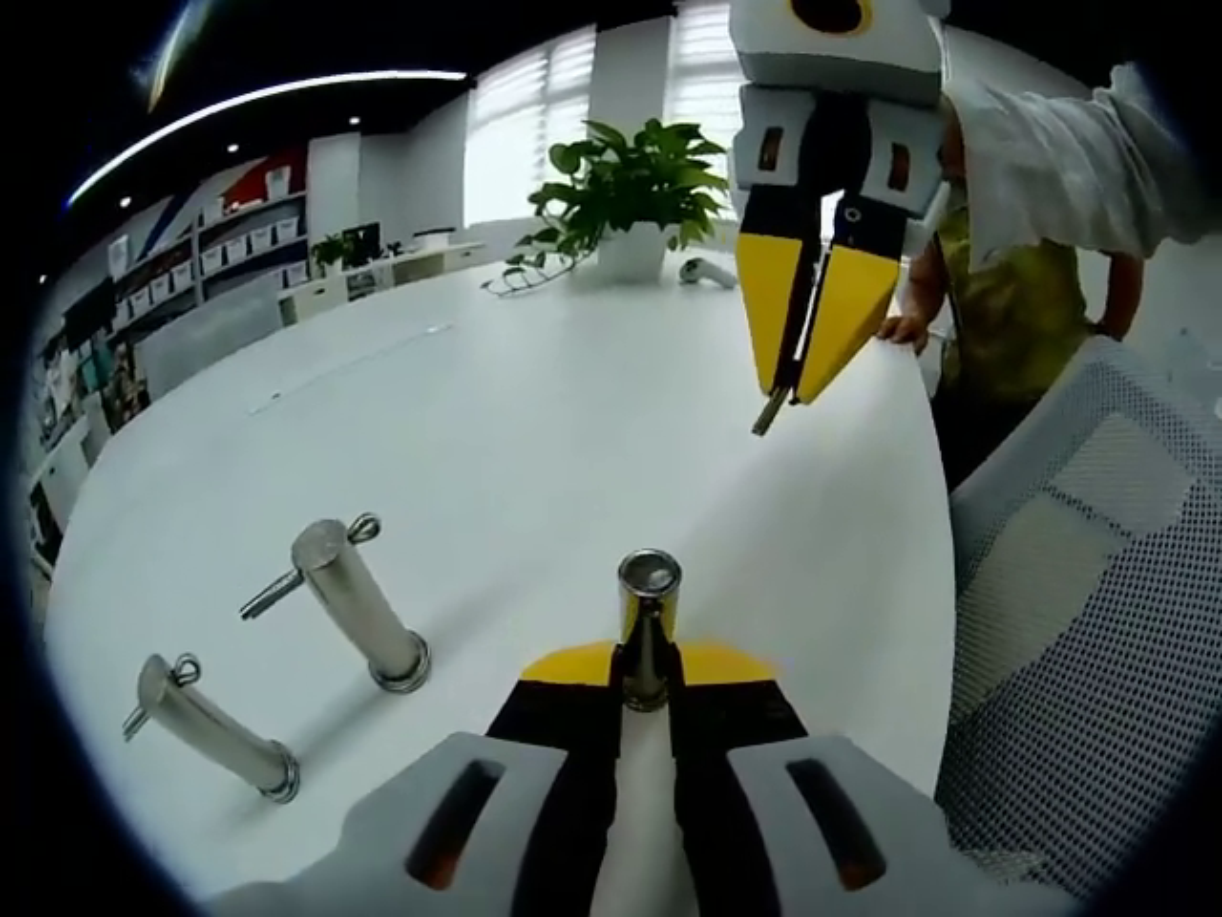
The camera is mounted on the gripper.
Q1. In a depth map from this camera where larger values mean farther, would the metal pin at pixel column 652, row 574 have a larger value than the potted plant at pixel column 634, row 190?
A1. no

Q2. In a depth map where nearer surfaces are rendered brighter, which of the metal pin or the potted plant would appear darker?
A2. the potted plant

